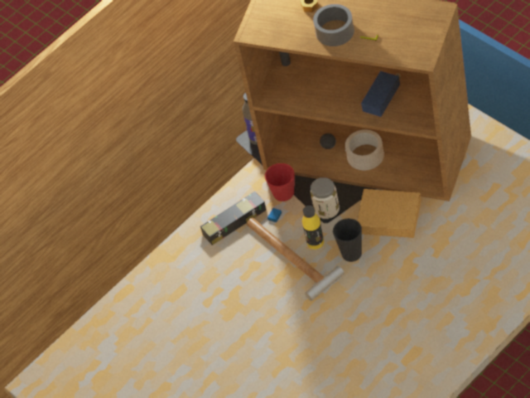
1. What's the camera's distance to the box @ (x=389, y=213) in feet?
about 17.9 feet
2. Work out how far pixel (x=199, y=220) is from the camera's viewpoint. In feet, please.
about 18.3 feet
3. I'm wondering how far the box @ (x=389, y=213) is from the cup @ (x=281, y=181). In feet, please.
about 1.0 feet
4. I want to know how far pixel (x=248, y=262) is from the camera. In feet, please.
about 17.9 feet
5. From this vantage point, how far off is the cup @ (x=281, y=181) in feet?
about 18.3 feet
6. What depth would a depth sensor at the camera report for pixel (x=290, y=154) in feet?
about 18.5 feet
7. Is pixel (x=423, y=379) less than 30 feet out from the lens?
yes
